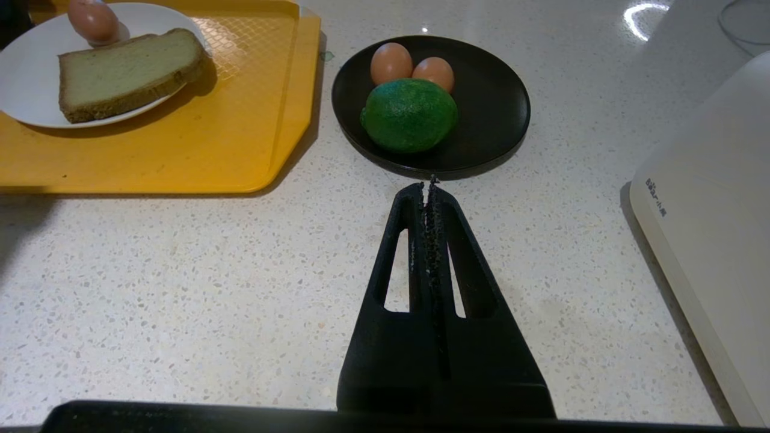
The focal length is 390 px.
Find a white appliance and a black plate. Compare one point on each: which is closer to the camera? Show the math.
White appliance: pixel (699, 193), depth ≈ 26.7 cm
Black plate: pixel (490, 95), depth ≈ 41.0 cm
Comparison: 26.7 < 41.0
Closer to the camera: white appliance
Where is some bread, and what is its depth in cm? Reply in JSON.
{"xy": [118, 76], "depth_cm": 37.4}
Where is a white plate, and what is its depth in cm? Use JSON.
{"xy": [52, 39], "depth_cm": 41.5}
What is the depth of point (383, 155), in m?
0.354
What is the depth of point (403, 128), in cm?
32.6
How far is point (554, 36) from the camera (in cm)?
48.9
